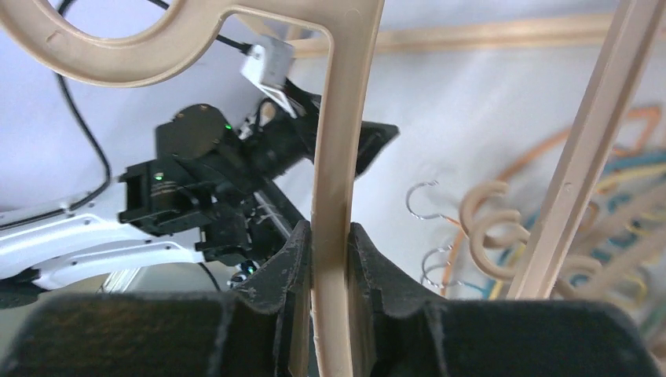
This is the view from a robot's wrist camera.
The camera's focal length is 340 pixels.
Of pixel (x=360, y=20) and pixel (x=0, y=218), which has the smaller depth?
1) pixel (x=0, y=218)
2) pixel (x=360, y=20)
2
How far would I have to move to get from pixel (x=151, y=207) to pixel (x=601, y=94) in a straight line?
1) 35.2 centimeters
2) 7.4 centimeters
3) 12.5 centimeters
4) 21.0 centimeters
1
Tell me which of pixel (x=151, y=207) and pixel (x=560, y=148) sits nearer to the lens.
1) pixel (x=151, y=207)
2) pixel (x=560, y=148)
1
